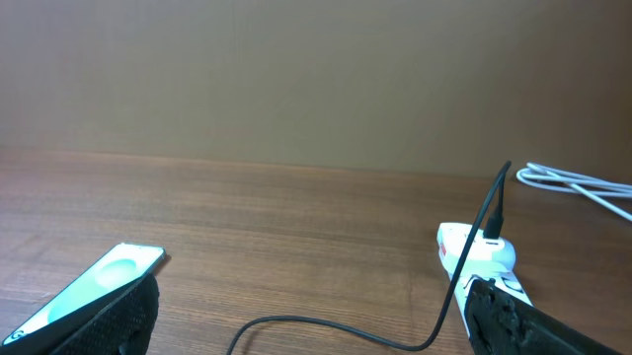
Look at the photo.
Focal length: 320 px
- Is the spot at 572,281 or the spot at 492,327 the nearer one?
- The spot at 492,327.
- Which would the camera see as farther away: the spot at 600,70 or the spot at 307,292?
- The spot at 600,70.
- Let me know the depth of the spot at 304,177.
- Around 601 millimeters.
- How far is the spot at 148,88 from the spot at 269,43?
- Around 258 millimeters.
